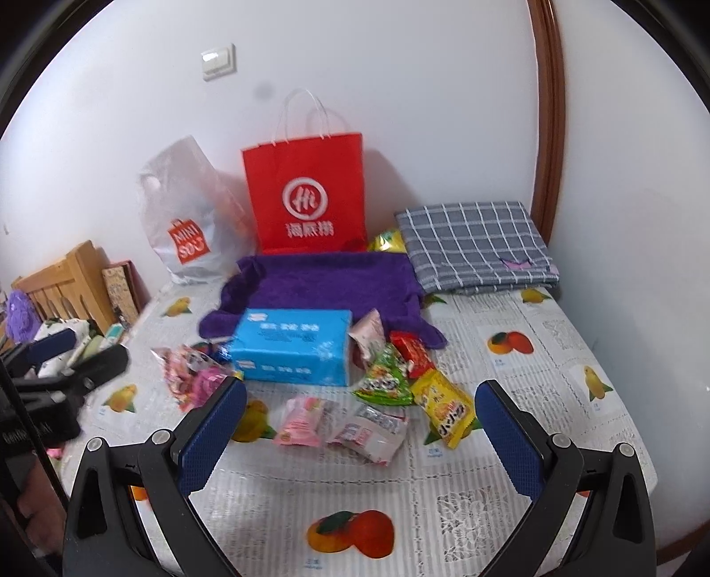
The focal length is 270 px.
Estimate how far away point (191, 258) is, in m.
0.510
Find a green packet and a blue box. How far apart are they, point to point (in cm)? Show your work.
Green packet: at (383, 385), depth ≈ 30.8 cm
Blue box: at (282, 345), depth ≈ 31.9 cm
Gap across the image ≈ 12.9 cm
Depth gap = 31.9 − 30.8 = 1.1 cm
Straight-line distance = √(gap across the image² + depth gap²) = √(12.9² + 1.1²) = 12.9 cm
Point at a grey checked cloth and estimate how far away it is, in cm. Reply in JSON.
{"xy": [462, 247], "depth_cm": 53.7}
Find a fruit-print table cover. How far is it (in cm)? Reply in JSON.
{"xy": [452, 505], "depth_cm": 20.4}
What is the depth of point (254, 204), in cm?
49.4
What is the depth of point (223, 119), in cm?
46.0
